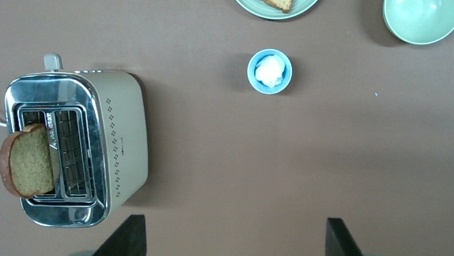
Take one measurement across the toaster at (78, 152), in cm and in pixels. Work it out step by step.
True span ≈ 25.5 cm
Edges: (71, 72), (85, 226)
Span in the image = √((85 − 71)² + (226 − 72)²) = 155 px
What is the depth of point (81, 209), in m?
0.502
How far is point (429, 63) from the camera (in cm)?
58.7
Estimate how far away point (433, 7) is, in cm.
55.8
